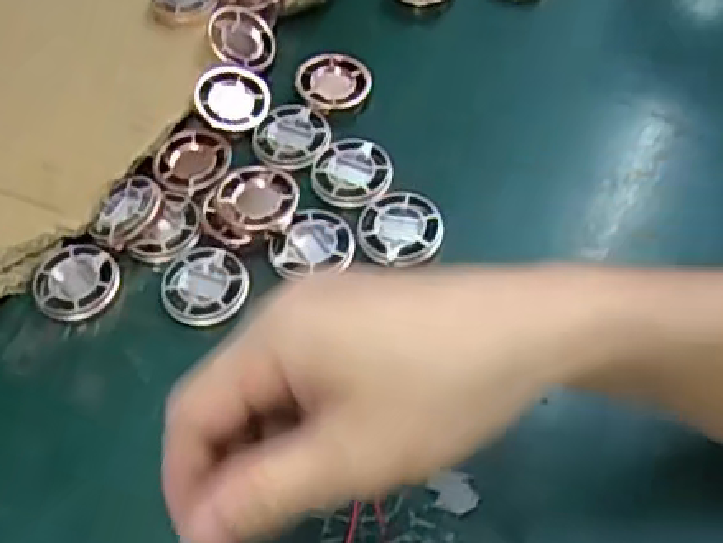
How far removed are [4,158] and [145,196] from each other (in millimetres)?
92

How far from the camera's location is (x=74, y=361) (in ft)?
1.35

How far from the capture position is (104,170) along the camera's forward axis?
0.46 metres

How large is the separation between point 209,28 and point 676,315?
311mm

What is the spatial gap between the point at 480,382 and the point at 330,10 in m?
0.32

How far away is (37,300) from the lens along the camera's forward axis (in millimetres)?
424

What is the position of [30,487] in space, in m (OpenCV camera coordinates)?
(-0.138, 0.090, 0.379)

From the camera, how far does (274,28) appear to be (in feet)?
1.70

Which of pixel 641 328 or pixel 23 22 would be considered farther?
pixel 23 22

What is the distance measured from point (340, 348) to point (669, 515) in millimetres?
182

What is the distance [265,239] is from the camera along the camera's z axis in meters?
0.43

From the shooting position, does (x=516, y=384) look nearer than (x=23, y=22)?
Yes

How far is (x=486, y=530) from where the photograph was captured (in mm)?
359

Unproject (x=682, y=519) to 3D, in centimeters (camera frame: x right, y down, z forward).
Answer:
(12.7, 9.8, 36.5)

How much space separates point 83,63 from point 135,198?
11.6 centimetres

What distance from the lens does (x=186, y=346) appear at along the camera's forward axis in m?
0.41

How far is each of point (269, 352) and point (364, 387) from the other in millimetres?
31

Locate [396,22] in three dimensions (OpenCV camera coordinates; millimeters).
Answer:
(19, -141, 523)

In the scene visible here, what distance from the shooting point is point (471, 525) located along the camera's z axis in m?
0.36

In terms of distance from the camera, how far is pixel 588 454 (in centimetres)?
37.9
